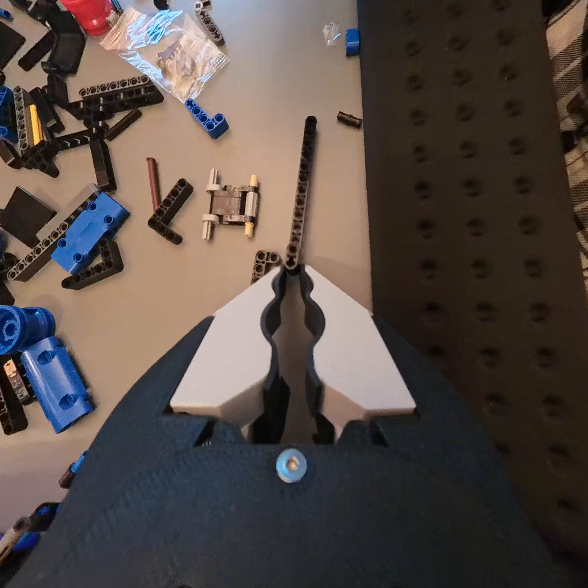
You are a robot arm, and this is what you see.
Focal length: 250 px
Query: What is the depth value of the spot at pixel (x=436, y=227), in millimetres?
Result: 129 millimetres
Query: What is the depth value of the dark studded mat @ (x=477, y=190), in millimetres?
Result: 128 millimetres
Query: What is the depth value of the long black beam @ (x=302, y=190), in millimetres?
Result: 155 millimetres
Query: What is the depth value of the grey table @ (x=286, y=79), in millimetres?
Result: 170 millimetres
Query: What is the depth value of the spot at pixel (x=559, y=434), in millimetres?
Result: 111 millimetres
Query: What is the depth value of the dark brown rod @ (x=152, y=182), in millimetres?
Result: 167 millimetres
